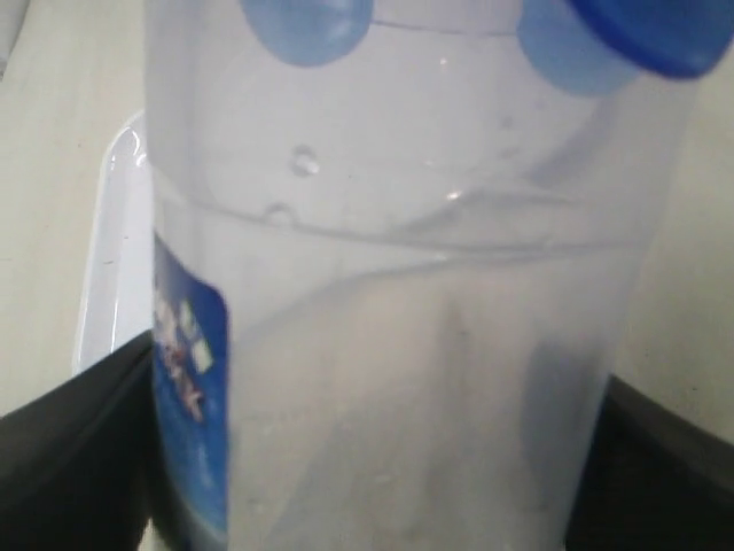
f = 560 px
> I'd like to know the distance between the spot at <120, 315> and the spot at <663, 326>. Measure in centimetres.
24.0
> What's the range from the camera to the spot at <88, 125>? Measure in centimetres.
42.4
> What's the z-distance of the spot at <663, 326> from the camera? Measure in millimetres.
146
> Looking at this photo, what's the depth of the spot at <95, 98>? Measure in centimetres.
44.3
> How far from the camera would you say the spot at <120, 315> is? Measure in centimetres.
28.2
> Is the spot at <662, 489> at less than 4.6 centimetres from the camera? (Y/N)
N
